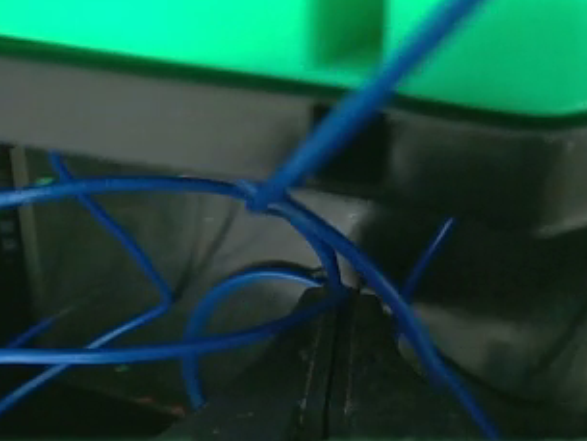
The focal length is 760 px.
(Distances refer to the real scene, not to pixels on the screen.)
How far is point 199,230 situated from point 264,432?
96 mm

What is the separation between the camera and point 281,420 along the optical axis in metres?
0.082

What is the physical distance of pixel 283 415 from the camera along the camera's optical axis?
0.084m

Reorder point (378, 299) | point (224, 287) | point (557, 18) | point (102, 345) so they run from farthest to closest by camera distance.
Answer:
point (102, 345) → point (224, 287) → point (378, 299) → point (557, 18)

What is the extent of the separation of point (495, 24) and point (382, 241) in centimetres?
9.5

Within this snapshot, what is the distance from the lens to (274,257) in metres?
0.164

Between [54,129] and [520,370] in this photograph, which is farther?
[520,370]

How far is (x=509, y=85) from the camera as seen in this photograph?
60mm

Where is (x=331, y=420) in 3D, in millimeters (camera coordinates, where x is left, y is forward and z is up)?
(-4, 83, -22)

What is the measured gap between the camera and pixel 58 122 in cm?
8.1

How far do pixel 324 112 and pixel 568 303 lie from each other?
0.304 ft

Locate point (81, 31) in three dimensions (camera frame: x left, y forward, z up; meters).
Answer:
(0.021, 0.076, 0.018)

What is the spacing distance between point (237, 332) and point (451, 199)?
102 millimetres

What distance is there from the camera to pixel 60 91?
0.259 ft

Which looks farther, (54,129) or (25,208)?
(25,208)

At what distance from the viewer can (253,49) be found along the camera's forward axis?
69 millimetres

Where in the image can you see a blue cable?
(101,361)

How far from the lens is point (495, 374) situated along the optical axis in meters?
0.152
